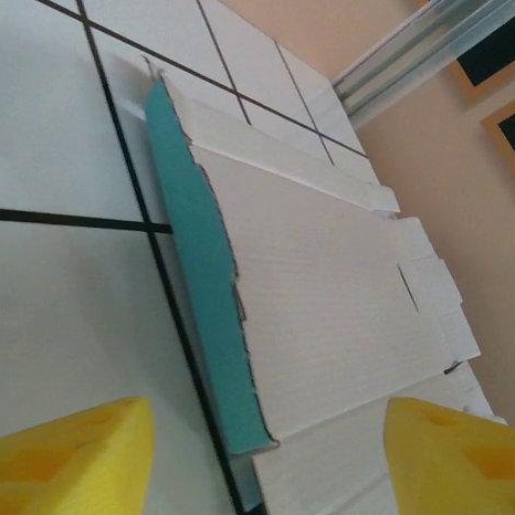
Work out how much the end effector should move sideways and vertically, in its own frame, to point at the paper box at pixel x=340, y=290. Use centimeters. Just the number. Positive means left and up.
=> (-4.3, -5.3)
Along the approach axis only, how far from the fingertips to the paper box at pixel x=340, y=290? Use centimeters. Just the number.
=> 14.5
